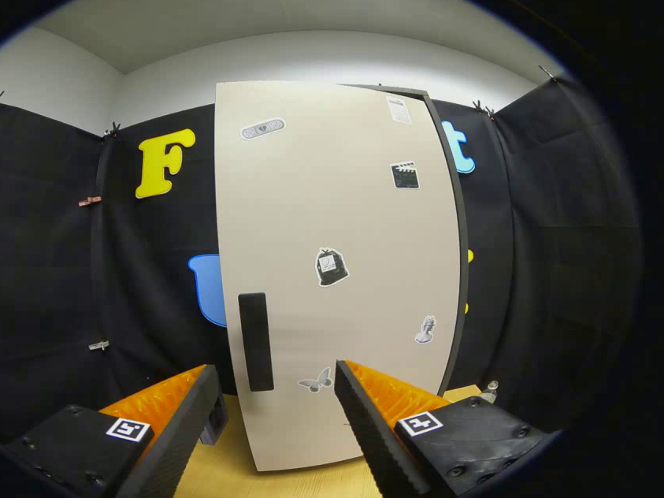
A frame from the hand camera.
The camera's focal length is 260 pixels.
Depth of the paper label at (399, 110) from the viewer in m? Roughly is fine. Reply in plain English.
From where the picture was taken, the paper label at (399, 110) is about 0.36 meters away.
The surface at (484, 221) — depth in m? Roughly is fine. Reply in plain English.
The surface at (484, 221) sits 0.95 meters from the camera.
Determine the distance from the surface at (206, 202) to the paper label at (399, 110). (in m) Roughly is fine. Reply in plain English.
Measured point to point, the surface at (206, 202) and the paper label at (399, 110) are 0.64 meters apart.
In terms of distance from the camera, does the surface at (206, 202) exceed the surface at (469, 154)?
no
The surface at (468, 176) is it farther from camera than the surface at (130, 295)?
yes
When you look at this photo, can you tell me which of the two, the surface at (102, 247) or the surface at (53, 284), is positioned farther away from the camera that took it? Reply in plain English.
Comparing the surface at (53, 284) and the surface at (102, 247), the more distant object is the surface at (102, 247).
